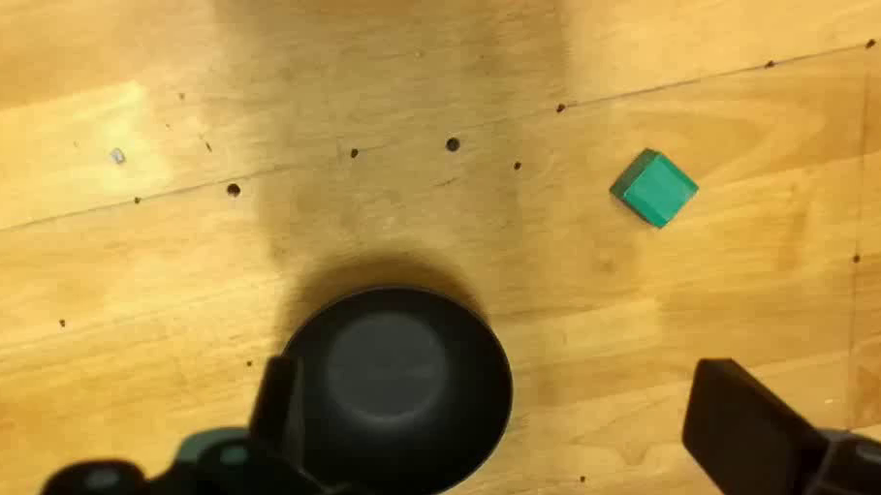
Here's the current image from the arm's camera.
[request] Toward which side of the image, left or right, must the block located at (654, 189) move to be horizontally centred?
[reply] left
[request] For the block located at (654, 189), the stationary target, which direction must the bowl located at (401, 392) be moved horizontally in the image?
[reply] right
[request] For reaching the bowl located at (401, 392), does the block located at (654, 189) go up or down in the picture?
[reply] down
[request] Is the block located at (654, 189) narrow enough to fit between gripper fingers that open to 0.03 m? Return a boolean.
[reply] False
